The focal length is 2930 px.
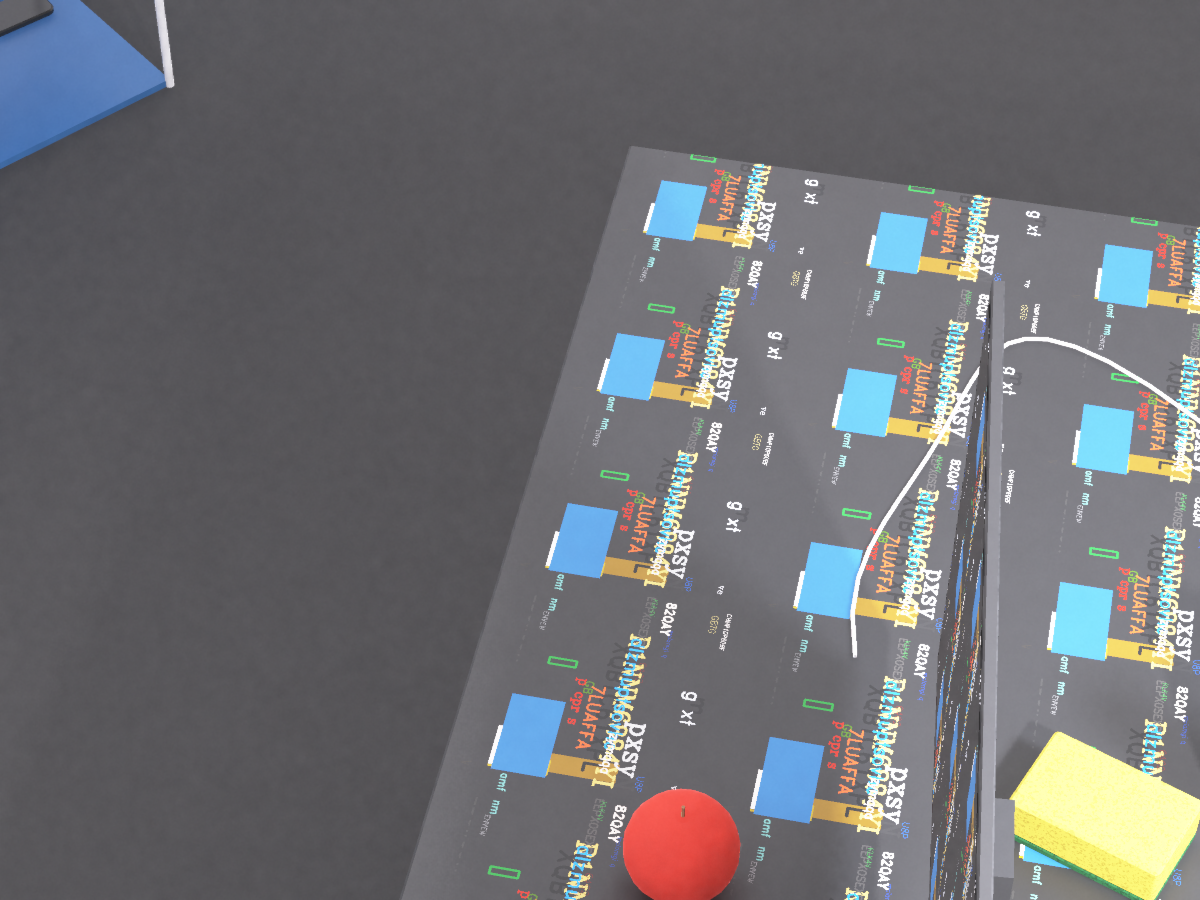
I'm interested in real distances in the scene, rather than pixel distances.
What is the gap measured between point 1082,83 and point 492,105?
72.2cm

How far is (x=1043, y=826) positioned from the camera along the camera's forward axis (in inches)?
78.41

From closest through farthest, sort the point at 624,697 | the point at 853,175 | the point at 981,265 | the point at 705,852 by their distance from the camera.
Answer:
the point at 705,852 < the point at 624,697 < the point at 981,265 < the point at 853,175

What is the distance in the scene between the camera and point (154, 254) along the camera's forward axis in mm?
3363

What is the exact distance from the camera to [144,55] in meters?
3.60

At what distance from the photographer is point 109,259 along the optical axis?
3.36 meters

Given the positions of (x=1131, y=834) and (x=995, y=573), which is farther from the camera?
(x=1131, y=834)

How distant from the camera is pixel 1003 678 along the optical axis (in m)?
2.12

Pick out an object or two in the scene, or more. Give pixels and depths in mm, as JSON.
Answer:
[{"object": "sponge", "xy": [1104, 818], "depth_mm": 1986}]

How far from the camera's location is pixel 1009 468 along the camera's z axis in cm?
225.9

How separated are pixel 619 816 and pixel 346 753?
2.910ft

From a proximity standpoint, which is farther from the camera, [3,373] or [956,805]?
[3,373]

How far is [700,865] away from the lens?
193.5 centimetres

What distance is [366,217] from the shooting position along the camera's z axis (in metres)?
3.41

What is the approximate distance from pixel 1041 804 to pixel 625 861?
0.29m

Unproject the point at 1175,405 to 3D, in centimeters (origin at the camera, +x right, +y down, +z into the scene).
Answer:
(45.3, -3.5, 230.3)

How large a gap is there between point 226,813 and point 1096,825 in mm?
1102

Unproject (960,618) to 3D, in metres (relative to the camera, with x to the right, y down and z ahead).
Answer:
(0.220, 0.103, 1.789)
